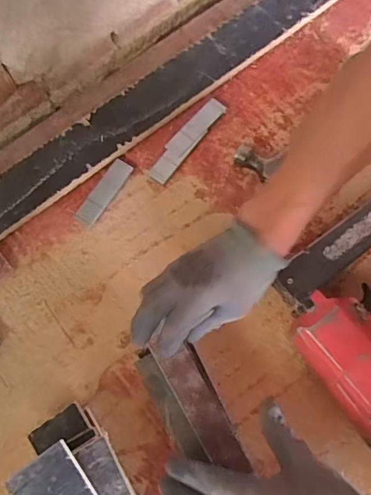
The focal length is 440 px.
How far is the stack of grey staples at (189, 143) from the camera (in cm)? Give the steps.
Endpoints: (218, 101), (152, 179)
Real size: about 13.9 cm
Apparent size = sqrt((218 - 152)^2 + (179 - 101)^2) = 102 px
Depth = focal length * real size / apparent size = 440 * 13.9 / 102 = 60.0 cm
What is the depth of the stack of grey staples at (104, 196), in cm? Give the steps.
Endpoints: (126, 163), (81, 222)
Real size: about 9.9 cm
Apparent size = sqrt((126 - 81)^2 + (222 - 163)^2) = 74 px
Depth = focal length * real size / apparent size = 440 * 9.9 / 74 = 58.9 cm
